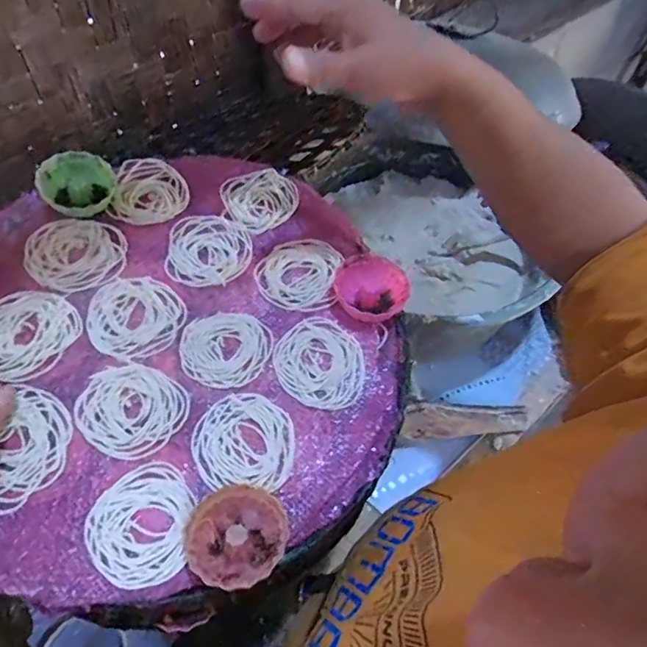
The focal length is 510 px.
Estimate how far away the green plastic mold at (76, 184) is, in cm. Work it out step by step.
Opposite edges: (34, 183), (117, 183)
Actual span ≈ 7.2 cm
Apparent span = 117 - 34 = 83 px
Depth = focal length × actual span / apparent span = 510 × 7.2 / 83 = 44.2 cm
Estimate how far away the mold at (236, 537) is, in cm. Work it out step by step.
Opposite edges: (237, 484), (237, 590)
Actual span ≈ 6.7 cm
Apparent span = 590 - 484 = 106 px
Depth = focal length × actual span / apparent span = 510 × 6.7 / 106 = 32.2 cm
